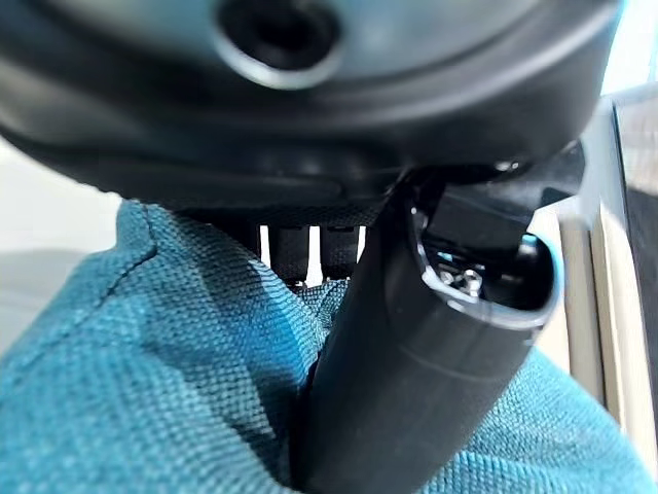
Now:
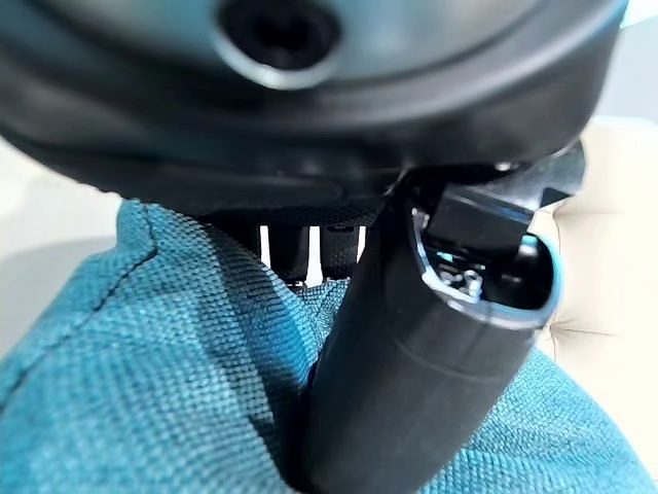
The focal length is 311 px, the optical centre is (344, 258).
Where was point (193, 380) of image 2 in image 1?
moved
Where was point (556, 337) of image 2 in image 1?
hidden
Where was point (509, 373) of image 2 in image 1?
on the gripper
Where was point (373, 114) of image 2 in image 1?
moved
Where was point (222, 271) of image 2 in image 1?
moved
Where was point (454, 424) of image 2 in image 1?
on the gripper
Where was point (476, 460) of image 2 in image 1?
moved
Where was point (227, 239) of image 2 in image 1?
on the gripper
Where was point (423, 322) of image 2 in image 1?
on the gripper
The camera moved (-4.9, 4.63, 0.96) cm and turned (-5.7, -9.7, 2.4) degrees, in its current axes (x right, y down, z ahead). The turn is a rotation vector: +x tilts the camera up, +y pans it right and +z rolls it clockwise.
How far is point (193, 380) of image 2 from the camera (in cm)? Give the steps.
In image 1: it moved, so can't triangulate
Depth ≈ 6.5 cm
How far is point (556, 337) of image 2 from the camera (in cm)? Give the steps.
In image 1: hidden, so can't triangulate
Depth ≈ 54.9 cm
